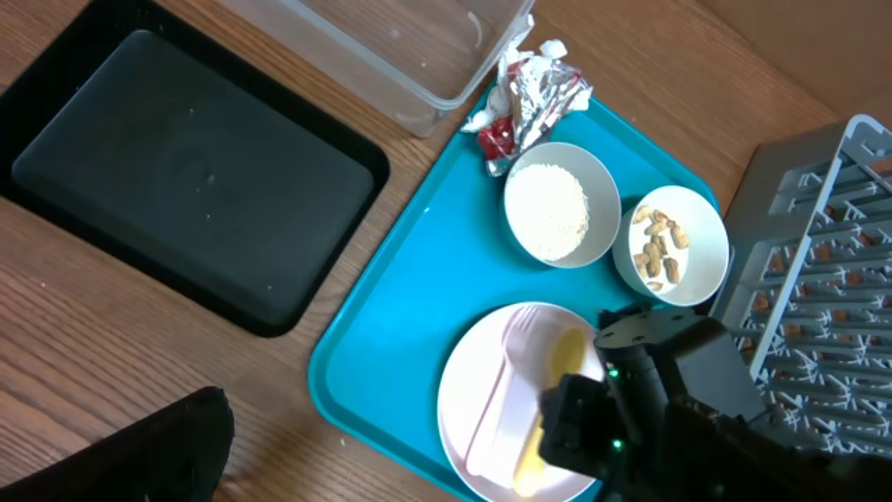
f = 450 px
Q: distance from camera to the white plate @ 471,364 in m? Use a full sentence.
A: The scene depth at the white plate @ 471,364 is 0.418 metres.
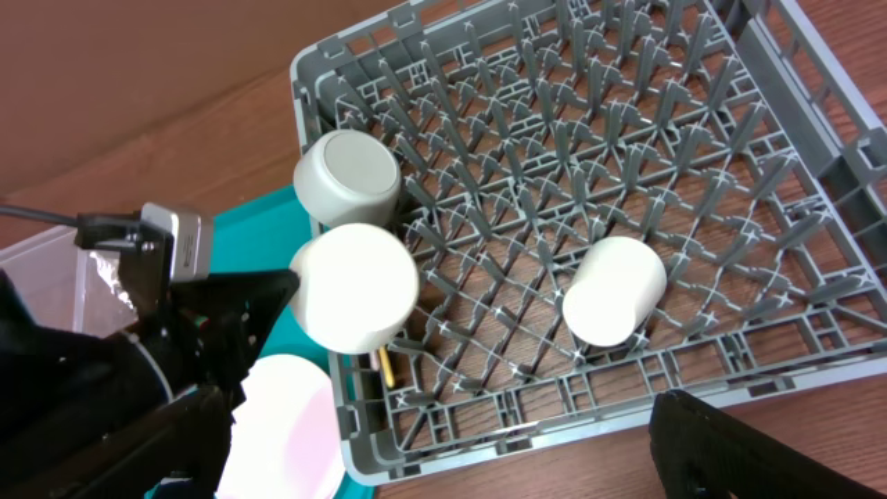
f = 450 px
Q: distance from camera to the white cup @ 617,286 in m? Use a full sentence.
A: The scene depth at the white cup @ 617,286 is 0.342 metres.
